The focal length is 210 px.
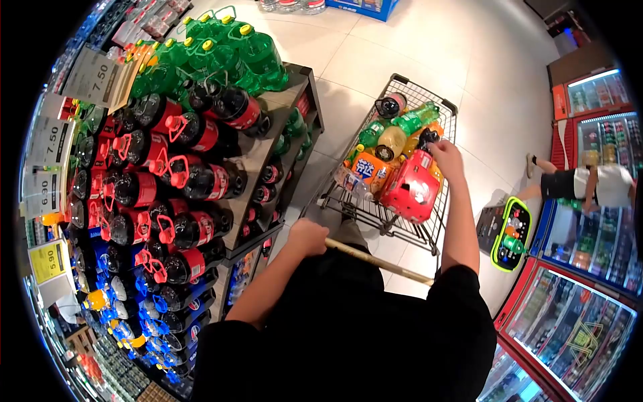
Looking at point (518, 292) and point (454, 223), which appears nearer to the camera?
point (454, 223)

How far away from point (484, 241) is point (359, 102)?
4.845 ft

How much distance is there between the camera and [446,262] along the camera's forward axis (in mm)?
443

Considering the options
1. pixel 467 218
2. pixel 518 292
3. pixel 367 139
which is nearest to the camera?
pixel 467 218

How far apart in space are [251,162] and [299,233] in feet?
1.09

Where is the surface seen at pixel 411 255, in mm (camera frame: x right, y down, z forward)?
(591, 313, 1506)

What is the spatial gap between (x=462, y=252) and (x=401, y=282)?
0.23 m

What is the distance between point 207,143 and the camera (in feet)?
1.57

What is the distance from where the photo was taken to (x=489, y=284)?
1543 millimetres

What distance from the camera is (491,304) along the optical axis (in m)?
1.53

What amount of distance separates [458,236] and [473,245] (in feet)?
0.15

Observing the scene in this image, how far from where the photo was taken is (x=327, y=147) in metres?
1.50

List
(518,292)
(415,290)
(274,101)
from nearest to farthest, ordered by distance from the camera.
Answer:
(415,290)
(274,101)
(518,292)

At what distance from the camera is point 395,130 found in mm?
789

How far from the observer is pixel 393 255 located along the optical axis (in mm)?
1518

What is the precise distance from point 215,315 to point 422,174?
100.9cm

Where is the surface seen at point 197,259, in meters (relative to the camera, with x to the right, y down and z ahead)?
(-0.419, 0.134, 0.520)

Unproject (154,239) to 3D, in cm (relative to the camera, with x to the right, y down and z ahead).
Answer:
(-57.9, 7.8, 47.3)

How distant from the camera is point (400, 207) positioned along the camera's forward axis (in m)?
0.68

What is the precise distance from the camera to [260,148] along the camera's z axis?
0.67 metres

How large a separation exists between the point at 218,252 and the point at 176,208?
237mm

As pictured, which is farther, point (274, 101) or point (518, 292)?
point (518, 292)
